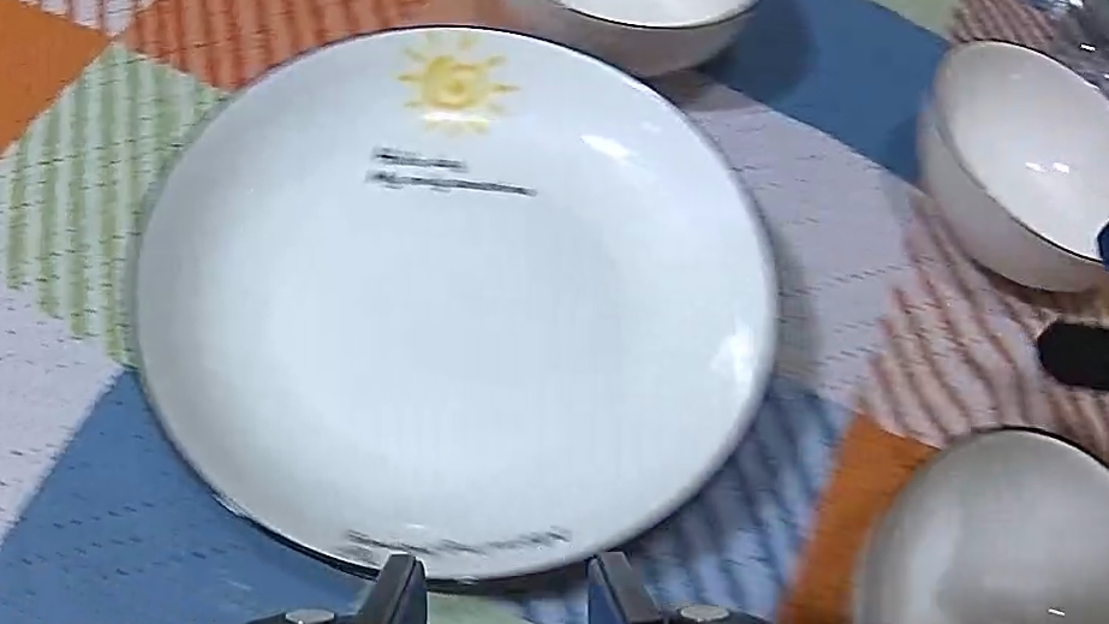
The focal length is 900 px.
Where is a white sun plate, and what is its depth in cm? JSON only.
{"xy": [459, 310], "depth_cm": 29.4}
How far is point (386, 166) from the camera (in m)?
0.314
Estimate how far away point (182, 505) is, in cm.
28.0
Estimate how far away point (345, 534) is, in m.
0.238
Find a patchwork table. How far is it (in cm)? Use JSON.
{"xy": [9, 34], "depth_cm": 37.8}
